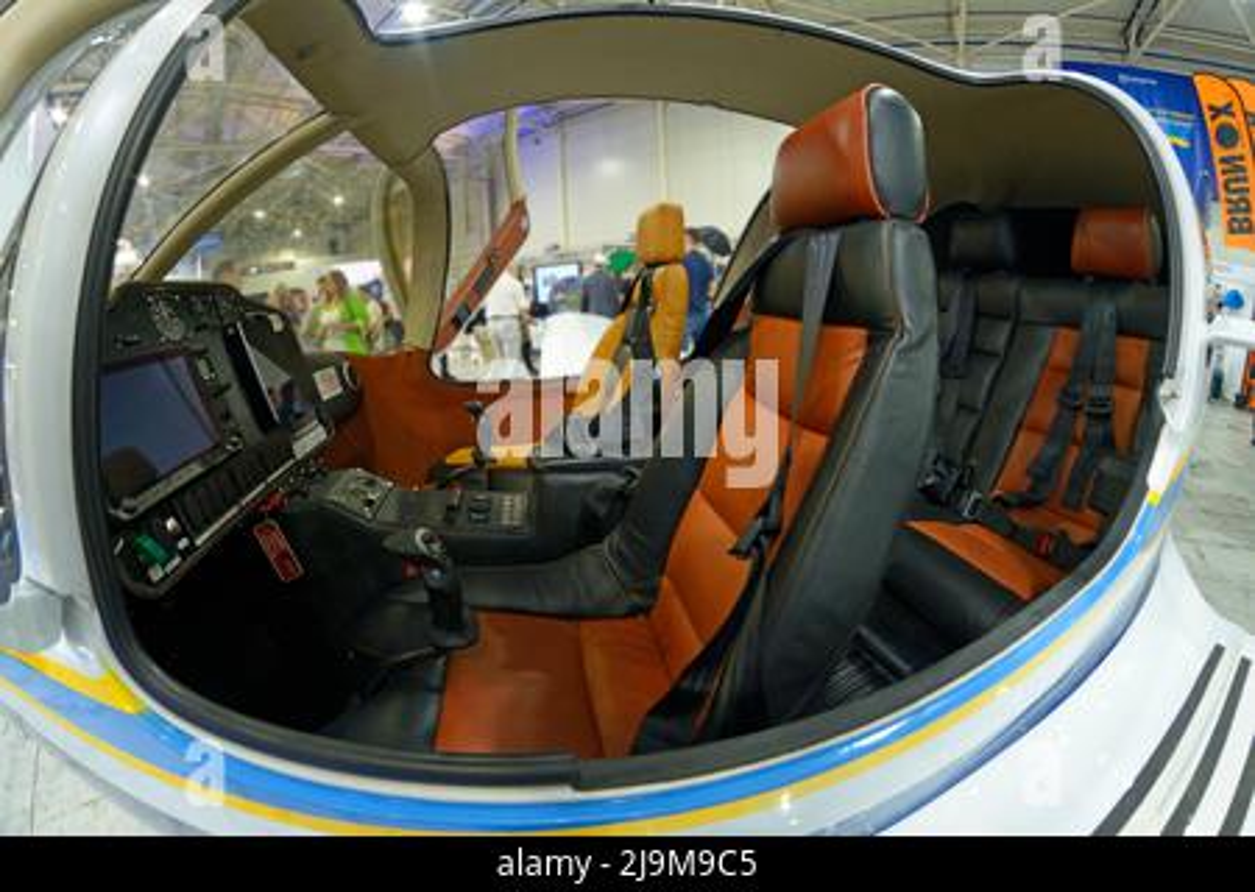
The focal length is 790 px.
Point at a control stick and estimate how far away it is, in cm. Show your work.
Position in the image: (439, 586)
Endpoints: (411, 531), (467, 645)
Size in the image = √((467 - 411)² + (645 - 531)²) = 127 px
Actual size ≈ 18.1 cm
Distance from the camera = focal length · actual size / size in the image = 790 · 18.1 / 127 = 112.6 cm
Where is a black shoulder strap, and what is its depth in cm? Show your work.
Position in the image: (751, 542)
Endpoints: (673, 748), (835, 235)
Size in the image = √((835 - 673)² + (748 - 235)²) = 538 px
Actual size ≈ 68.4 cm
Distance from the camera = focal length · actual size / size in the image = 790 · 68.4 / 538 = 100.4 cm
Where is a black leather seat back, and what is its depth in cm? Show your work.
Position in the image: (854, 441)
Endpoints: (782, 720), (904, 101)
Size in the image = √((904 - 782)² + (720 - 101)²) = 631 px
Actual size ≈ 70.6 cm
Distance from the camera = focal length · actual size / size in the image = 790 · 70.6 / 631 = 88.4 cm
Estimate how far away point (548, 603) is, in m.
1.401
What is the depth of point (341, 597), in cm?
132.0
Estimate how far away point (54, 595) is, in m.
0.721
